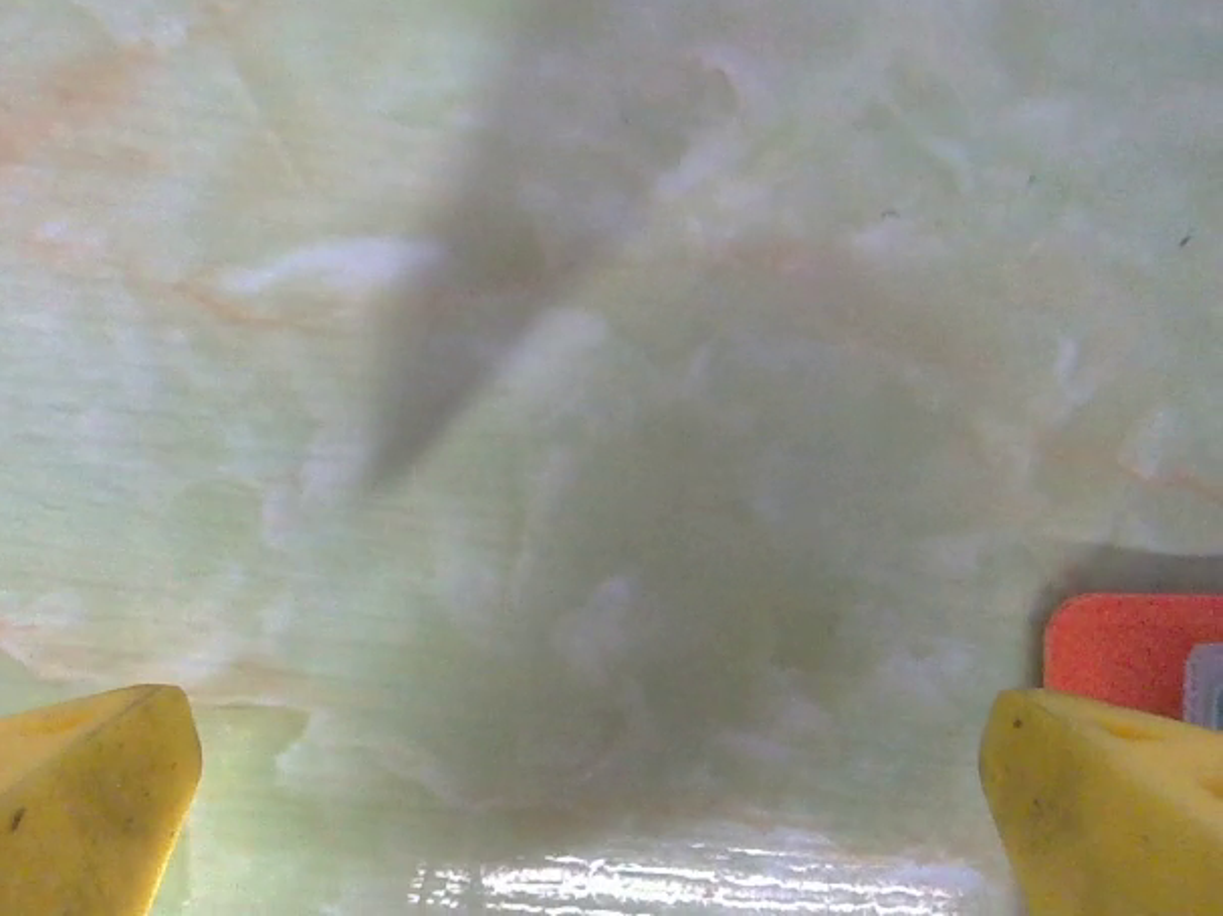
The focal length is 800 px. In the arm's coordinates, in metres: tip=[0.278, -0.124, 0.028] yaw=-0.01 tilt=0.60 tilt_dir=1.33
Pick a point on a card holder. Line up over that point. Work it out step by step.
Card holder: pixel (1133, 650)
Where the gripper would land: (567, 649)
Gap right in the picture ~ 0.082 m
Gap up in the picture ~ 0.000 m
Picture right, in the arm's axes = (cos(yaw), sin(yaw)) = (cos(-0.01), sin(-0.01)) = (1.000, -0.010)
Picture up, in the arm's axes = (-sin(yaw), cos(yaw)) = (0.010, 1.000)
Move = gap right * picture right + gap up * picture up = 0.082 * (1.000, -0.010) + 0.000 * (0.010, 1.000) = (0.082, -0.001) m
New position = tip + move = (0.278, -0.124) + (0.082, -0.001) = (0.360, -0.125) m
Length of the move = sqrt(0.082**2 + (-0.001)**2) = 0.082 m
Already lined up (within 0.02 m)? 0.082 >= 0.02, so no
